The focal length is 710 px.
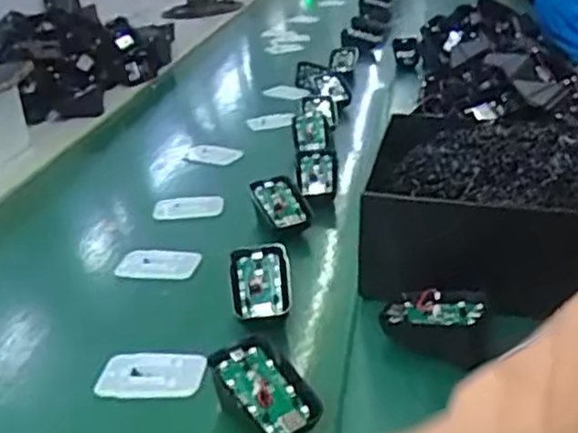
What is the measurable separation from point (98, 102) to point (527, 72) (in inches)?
22.55

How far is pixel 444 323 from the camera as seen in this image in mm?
470

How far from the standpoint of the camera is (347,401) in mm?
459

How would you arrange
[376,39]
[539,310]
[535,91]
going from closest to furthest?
[539,310]
[535,91]
[376,39]

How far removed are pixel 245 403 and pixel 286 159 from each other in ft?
1.65

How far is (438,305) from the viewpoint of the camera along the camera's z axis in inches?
18.73

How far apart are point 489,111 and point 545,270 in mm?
299

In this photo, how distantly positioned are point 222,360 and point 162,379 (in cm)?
5.9

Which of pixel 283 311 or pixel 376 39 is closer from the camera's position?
pixel 283 311

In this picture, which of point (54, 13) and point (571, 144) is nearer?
point (571, 144)

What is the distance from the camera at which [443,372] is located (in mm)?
466

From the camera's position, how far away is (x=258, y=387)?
16.64 inches

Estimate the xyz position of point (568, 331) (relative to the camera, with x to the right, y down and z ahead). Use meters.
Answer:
(0.105, 0.043, 0.271)

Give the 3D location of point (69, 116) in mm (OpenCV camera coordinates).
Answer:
(-307, -140, 994)

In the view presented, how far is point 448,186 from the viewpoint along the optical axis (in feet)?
1.76

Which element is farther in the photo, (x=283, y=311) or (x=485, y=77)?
(x=485, y=77)

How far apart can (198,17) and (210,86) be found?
1.149 ft

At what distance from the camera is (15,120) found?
872 millimetres

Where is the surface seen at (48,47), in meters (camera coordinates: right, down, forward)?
(-0.378, -0.266, 1.116)

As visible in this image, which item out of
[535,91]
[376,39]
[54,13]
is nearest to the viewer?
[535,91]

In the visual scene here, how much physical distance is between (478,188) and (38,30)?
84.6cm

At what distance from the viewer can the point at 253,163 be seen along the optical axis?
85.9cm

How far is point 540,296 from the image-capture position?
1.667 feet
